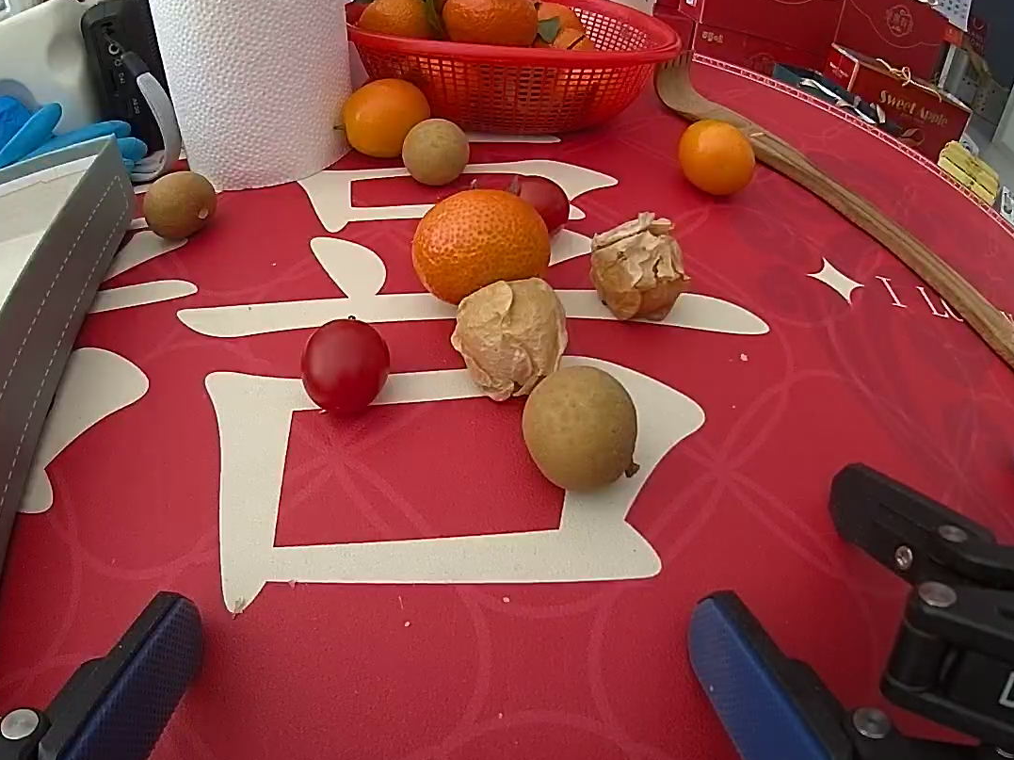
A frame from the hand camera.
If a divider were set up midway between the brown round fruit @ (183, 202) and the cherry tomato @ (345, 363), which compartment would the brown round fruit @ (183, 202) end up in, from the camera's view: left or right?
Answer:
left
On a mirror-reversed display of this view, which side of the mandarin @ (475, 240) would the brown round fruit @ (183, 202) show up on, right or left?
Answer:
right
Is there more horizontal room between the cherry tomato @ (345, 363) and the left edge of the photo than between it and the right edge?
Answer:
no
